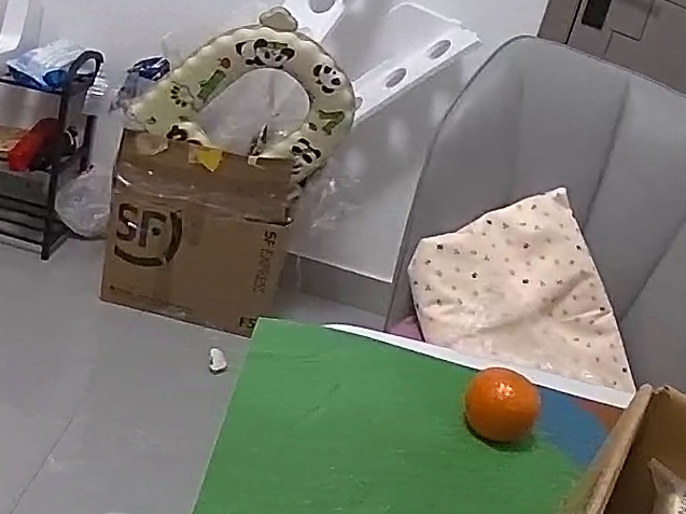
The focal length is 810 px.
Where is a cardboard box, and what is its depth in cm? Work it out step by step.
Location: (195, 244)
Endpoints: (110, 218), (286, 251)
Span in pixels = √((286 - 110)² + (251 - 218)²) = 179 px
Real span ≈ 38.8 cm
Distance from the camera = focal length · real span / span in pixels = 810 · 38.8 / 179 = 175.6 cm
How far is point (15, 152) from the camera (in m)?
1.724
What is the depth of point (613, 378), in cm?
99.2
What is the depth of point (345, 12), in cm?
169.9
